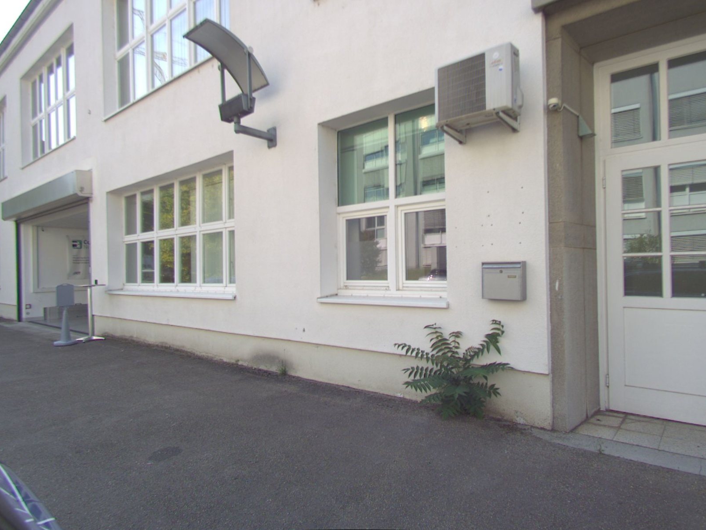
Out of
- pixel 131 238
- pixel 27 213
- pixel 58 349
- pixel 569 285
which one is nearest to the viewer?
pixel 569 285

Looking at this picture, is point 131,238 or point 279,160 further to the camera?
point 131,238

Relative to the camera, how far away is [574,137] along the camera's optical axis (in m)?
3.63

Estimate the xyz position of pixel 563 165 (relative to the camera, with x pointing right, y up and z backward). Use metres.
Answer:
(1.73, 0.79, -3.60)

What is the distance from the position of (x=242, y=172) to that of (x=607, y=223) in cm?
466

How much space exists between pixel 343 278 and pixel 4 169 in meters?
16.7

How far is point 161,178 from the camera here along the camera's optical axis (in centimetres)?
839

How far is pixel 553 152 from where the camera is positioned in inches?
144

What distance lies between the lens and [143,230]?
9.37m

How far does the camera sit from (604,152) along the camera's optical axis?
13.5 feet

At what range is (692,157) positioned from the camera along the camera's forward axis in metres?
3.68

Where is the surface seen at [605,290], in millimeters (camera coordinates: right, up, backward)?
(2354, -235, -4081)

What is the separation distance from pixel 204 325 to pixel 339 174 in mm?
3344

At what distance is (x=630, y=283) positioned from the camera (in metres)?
3.95

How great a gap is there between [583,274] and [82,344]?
9106 millimetres

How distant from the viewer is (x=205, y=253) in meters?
7.69

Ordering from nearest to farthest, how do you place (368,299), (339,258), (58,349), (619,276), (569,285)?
(569,285) < (619,276) < (368,299) < (339,258) < (58,349)

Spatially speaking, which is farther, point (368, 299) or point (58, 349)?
point (58, 349)

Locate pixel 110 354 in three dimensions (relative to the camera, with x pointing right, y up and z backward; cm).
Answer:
(-521, -187, -956)

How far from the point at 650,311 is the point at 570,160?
1522mm

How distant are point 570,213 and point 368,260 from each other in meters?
2.40

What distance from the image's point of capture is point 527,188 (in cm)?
370

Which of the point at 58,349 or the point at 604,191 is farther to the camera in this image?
the point at 58,349
